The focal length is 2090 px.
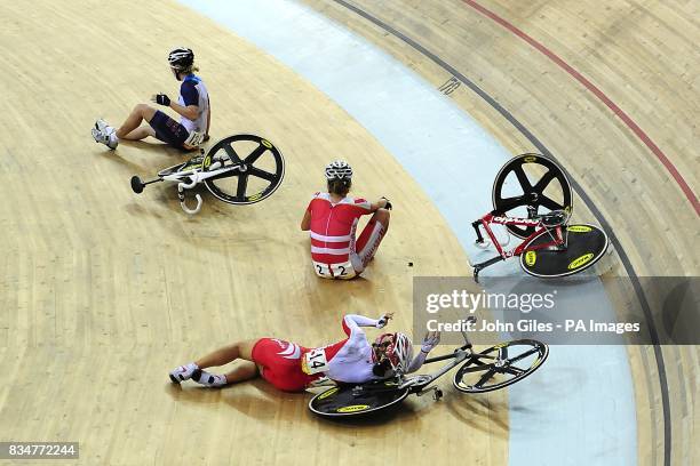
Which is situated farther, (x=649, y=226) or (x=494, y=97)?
(x=494, y=97)

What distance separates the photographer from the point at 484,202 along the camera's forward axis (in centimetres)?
1398

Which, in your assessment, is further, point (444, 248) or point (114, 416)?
point (444, 248)

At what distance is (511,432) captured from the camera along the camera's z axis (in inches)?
411

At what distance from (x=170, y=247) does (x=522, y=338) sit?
2438 mm

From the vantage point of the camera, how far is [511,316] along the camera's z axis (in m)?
12.1

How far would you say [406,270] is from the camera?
41.8 ft

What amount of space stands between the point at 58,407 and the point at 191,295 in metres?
1.90

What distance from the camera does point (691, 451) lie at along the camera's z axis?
9586 millimetres

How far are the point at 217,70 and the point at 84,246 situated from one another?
15.0 ft

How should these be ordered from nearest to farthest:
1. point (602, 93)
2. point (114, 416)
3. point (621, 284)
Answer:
point (114, 416) → point (621, 284) → point (602, 93)

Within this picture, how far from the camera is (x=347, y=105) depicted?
53.2 feet

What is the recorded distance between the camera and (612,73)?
49.4 ft

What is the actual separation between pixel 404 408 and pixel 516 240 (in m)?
2.83

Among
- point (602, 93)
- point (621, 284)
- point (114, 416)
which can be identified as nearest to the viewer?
point (114, 416)

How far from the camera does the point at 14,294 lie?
11.8 m

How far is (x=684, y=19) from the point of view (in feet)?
49.2

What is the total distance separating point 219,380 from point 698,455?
2.64m

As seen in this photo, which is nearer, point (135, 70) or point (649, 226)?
point (649, 226)

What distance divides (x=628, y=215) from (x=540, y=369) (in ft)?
6.68

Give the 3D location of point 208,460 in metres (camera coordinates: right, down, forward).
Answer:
(-0.67, 1.08, 9.86)

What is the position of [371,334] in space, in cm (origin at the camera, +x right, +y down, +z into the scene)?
(12, 57, 1183)

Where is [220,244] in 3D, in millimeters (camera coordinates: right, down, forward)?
(-811, 75, 13055)
